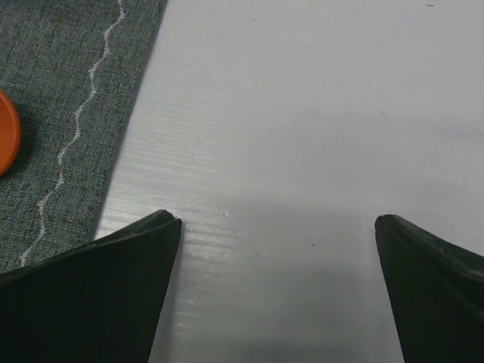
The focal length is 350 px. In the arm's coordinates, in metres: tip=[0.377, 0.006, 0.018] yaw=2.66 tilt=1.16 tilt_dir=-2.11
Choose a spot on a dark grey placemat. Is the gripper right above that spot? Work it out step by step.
Dark grey placemat: at (83, 35)
Going straight down, the gripper lands at: (273, 225)
Error right in the picture: about -0.096 m
Error up in the picture: about 0.092 m
Picture right, in the arm's axes = (cos(yaw), sin(yaw)) = (cos(2.66), sin(2.66)) = (-0.886, 0.463)
Picture up, in the arm's axes = (-sin(yaw), cos(yaw)) = (-0.463, -0.886)
Move = error right * picture right + error up * picture up = -0.096 * (-0.886, 0.463) + 0.092 * (-0.463, -0.886) = (0.042, -0.126) m
New position = tip + move = (0.377, 0.006) + (0.042, -0.126) = (0.419, -0.120) m
Length of the move = sqrt(0.042^2 + (-0.126)^2) = 0.133 m
Lined up (within 0.02 m)? 0.133 >= 0.02, so no
